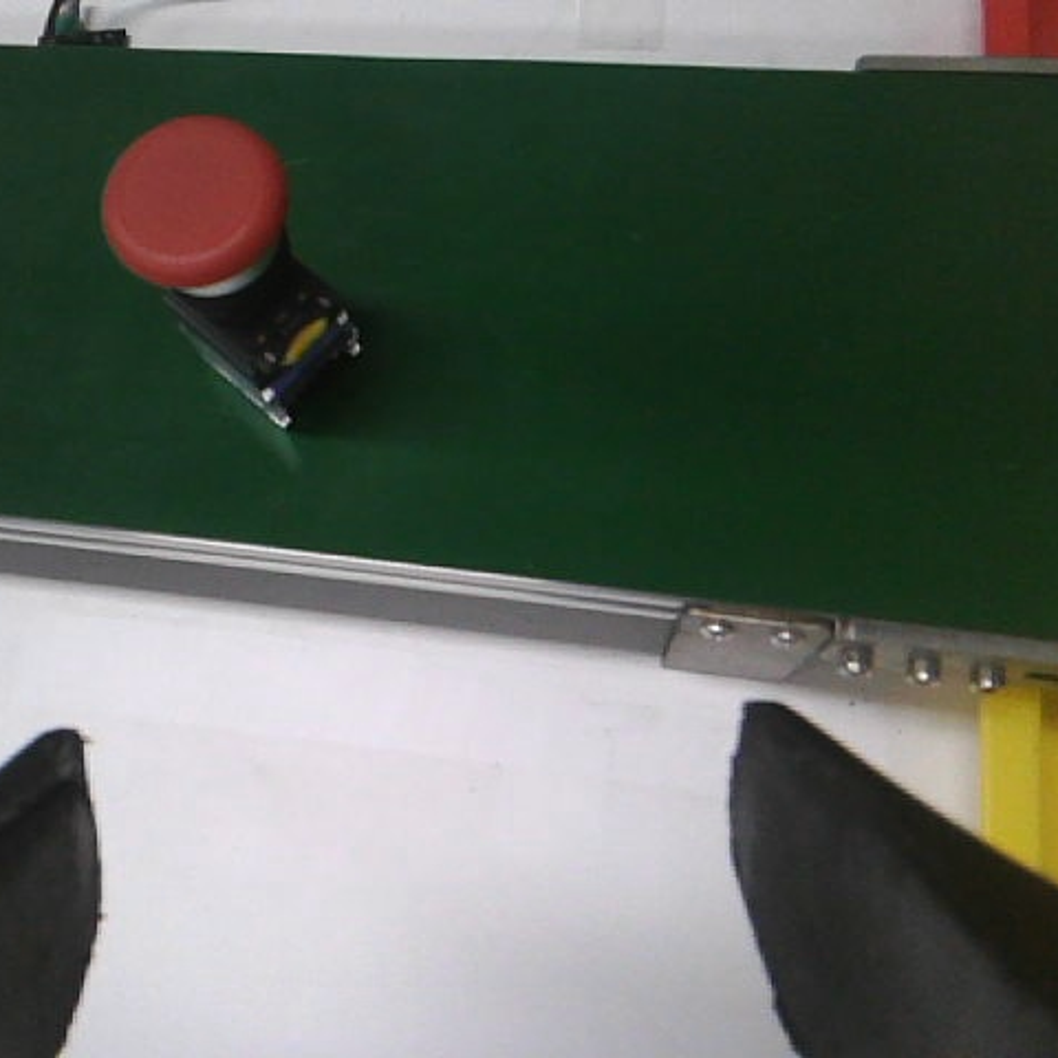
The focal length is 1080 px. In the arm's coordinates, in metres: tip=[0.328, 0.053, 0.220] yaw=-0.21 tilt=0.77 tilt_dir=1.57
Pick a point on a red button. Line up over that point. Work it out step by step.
Red button: at (195, 197)
Going straight down, the gripper lands at: (561, 887)
Gap right in the image ≈ -0.051 m
Gap up in the image ≈ 0.123 m
Image right, in the arm's axes = (cos(yaw), sin(yaw)) = (cos(-0.21), sin(-0.21)) = (0.978, -0.208)
Image up, in the arm's axes = (-sin(yaw), cos(yaw)) = (0.208, 0.978)
Move = gap right · image right + gap up · image up = -0.051 · (0.978, -0.208) + 0.123 · (0.208, 0.978) = (-0.024, 0.131) m
Target = tip + move = (0.328, 0.053) + (-0.024, 0.131) = (0.304, 0.184) m
Distance to move = √((-0.024)² + 0.131²) = 0.133 m
Lined up to begin with (within 0.02 m)? 0.133 ≥ 0.02, so no
